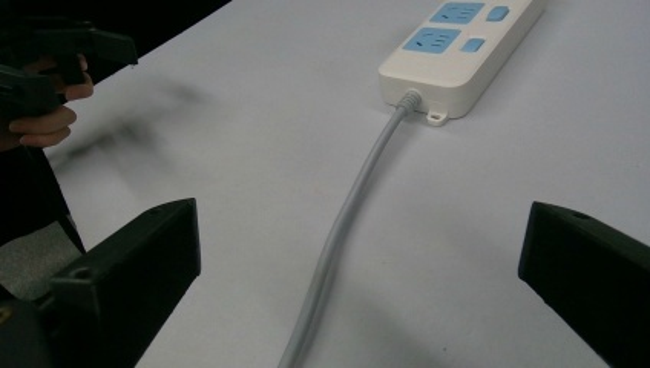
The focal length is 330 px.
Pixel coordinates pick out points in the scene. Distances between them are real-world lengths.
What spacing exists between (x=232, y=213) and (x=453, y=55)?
19.5 centimetres

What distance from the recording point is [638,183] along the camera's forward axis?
166 millimetres

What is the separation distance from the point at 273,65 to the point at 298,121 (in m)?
0.120

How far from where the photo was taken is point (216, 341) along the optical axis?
0.183m

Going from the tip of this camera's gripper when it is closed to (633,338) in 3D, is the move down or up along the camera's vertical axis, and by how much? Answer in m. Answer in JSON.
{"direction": "down", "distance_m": 0.023}

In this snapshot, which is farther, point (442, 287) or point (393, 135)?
point (393, 135)

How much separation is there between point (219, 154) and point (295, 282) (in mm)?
153

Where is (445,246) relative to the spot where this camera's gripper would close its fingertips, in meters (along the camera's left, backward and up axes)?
(-0.055, -0.065, -0.027)

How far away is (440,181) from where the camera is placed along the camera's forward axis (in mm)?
204

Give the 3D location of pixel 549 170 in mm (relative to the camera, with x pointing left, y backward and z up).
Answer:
(-126, -186, 7)

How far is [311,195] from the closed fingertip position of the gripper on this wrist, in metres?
0.118

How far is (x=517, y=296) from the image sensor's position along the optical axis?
0.151m

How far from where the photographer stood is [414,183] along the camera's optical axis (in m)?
0.210

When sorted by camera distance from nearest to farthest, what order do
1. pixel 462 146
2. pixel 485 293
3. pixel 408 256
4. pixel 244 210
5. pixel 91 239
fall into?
1. pixel 485 293
2. pixel 408 256
3. pixel 462 146
4. pixel 244 210
5. pixel 91 239

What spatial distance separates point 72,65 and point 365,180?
0.308 meters

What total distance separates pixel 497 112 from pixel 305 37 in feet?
0.824

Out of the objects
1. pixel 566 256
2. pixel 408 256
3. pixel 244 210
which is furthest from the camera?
pixel 244 210

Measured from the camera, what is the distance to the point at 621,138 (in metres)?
0.184

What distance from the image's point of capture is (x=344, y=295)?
0.177m

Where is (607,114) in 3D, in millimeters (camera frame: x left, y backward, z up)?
(-169, -198, 42)

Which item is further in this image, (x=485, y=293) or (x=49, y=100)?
(x=49, y=100)

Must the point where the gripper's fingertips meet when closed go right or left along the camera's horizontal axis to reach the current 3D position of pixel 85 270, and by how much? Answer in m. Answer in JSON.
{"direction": "left", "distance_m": 0.051}

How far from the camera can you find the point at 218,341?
0.183 meters

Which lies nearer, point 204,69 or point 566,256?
point 566,256

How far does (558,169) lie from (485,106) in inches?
2.74

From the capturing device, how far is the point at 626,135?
0.606ft

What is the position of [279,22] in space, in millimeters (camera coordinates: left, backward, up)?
(61, -450, 219)
